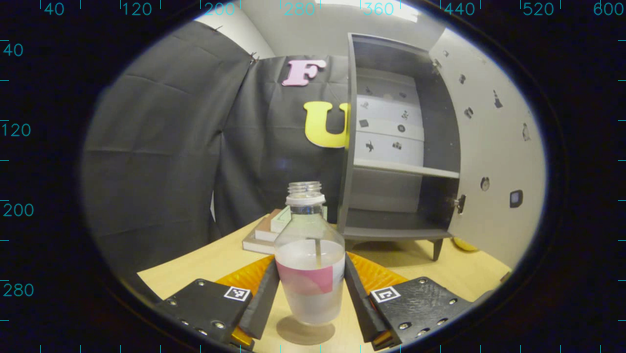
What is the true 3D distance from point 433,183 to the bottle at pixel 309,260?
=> Approximately 648 mm
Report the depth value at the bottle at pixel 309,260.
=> Approximately 97 mm
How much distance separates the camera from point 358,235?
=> Approximately 376 mm
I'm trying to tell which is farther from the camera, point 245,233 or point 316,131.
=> Point 316,131
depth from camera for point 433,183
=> Approximately 502 mm
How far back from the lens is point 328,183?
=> Approximately 831 mm
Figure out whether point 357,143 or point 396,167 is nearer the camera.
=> Point 396,167
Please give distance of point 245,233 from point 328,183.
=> Approximately 502 mm
